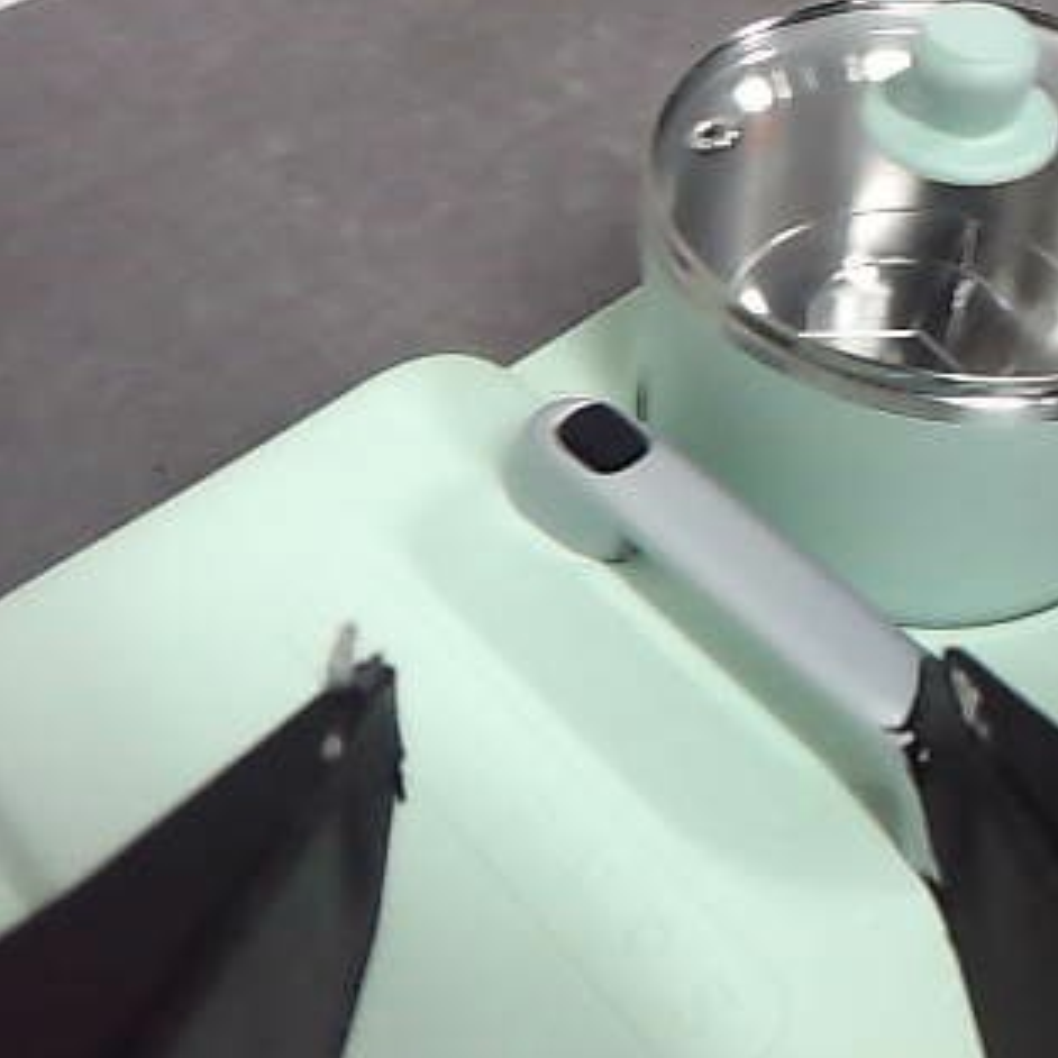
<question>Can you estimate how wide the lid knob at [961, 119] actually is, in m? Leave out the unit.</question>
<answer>0.042</answer>
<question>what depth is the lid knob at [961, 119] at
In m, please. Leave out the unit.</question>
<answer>0.372</answer>
